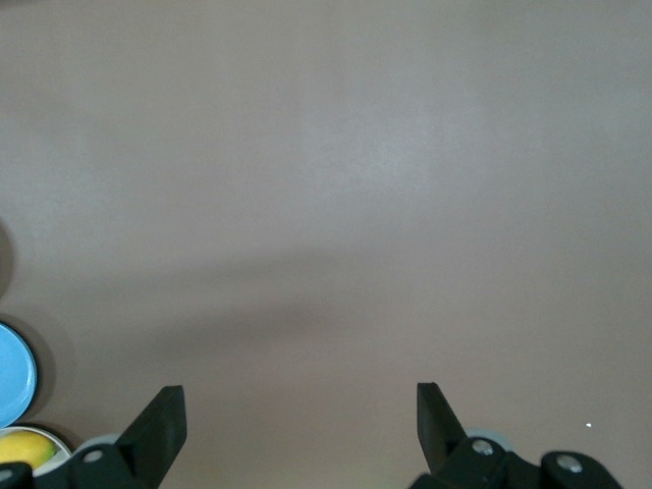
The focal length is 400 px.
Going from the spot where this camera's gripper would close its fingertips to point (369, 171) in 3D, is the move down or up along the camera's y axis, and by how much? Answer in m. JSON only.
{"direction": "up", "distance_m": 0.176}

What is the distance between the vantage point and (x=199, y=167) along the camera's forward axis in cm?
61.8

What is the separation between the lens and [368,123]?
0.607m

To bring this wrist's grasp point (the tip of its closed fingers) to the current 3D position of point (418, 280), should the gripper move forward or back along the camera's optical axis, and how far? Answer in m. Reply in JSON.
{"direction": "forward", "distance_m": 0.473}

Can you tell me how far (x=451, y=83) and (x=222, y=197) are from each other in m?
0.395

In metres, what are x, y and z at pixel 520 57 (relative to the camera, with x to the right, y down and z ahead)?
(0.290, -0.286, 0.591)

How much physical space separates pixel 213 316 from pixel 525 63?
62.7 centimetres

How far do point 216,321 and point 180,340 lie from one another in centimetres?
6.9

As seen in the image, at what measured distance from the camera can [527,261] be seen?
62.9 cm

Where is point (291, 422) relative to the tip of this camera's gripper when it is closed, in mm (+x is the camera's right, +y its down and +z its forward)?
(-51, 238, 500)

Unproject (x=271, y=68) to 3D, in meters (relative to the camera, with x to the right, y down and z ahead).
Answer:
(-0.087, -0.270, 0.597)

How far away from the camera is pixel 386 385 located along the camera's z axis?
0.655 m

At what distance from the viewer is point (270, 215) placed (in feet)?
2.055

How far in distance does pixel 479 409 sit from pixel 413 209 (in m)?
0.356

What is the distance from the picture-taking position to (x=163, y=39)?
59.3 centimetres

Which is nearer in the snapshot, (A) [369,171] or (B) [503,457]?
(B) [503,457]

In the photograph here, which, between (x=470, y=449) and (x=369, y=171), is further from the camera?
(x=369, y=171)

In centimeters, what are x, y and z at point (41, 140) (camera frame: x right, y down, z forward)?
(-45.2, -16.7, 61.4)

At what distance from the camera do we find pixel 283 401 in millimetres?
660

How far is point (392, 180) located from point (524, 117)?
0.731 feet

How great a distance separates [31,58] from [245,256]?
444 millimetres

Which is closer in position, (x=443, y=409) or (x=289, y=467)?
(x=443, y=409)

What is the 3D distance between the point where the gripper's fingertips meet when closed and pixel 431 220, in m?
0.503

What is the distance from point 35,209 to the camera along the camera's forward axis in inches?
24.71

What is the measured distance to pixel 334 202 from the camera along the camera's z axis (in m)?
0.623

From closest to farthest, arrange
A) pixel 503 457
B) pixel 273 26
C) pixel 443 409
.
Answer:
1. pixel 503 457
2. pixel 443 409
3. pixel 273 26

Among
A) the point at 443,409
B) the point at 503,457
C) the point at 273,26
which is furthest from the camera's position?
the point at 273,26
